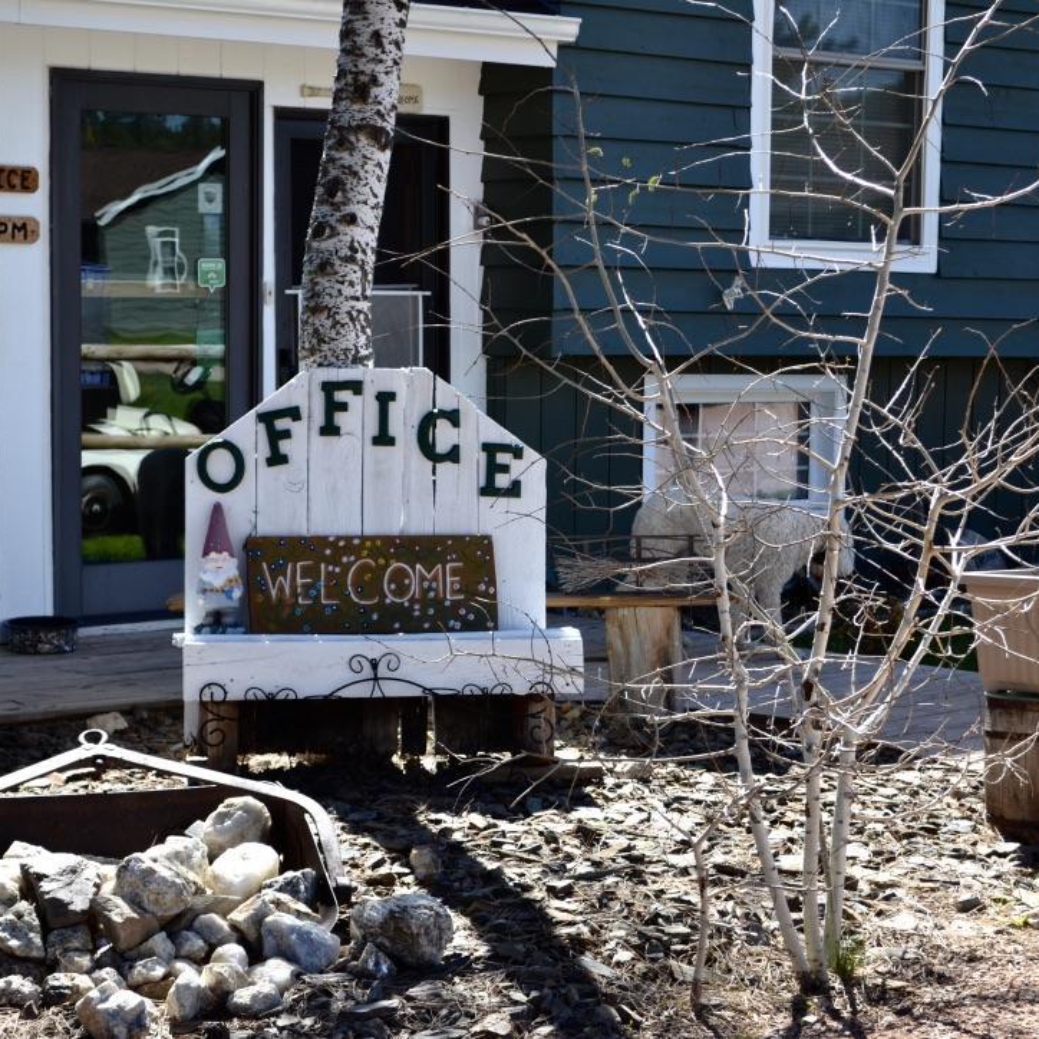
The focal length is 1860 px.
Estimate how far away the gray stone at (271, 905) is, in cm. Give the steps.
Endpoints: (227, 918), (321, 920)
True size ~ 20.6 cm
Size in the image = sqrt((321 - 227)**2 + (920 - 918)**2) = 94 px
Distance from the camera = focal length * true size / size in the image = 1860 * 20.6 / 94 = 407.6 cm
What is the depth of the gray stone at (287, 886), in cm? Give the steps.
Endpoints: (266, 883), (316, 900)
True size ~ 12.1 cm
Size in the image = sqrt((316 - 266)**2 + (900 - 883)**2) = 53 px
Distance from the camera = focal length * true size / size in the image = 1860 * 12.1 / 53 = 424.6 cm
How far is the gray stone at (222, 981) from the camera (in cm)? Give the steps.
Endpoints: (202, 978), (248, 978)
True size ~ 9.4 cm
Size in the image = 248 - 202 = 46 px
Distance from the camera = focal length * true size / size in the image = 1860 * 9.4 / 46 = 380.1 cm
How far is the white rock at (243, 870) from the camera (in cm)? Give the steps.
Endpoints: (207, 870), (279, 870)
True size ~ 16.6 cm
Size in the image = 279 - 207 = 72 px
Distance from the camera = focal length * true size / size in the image = 1860 * 16.6 / 72 = 428.8 cm
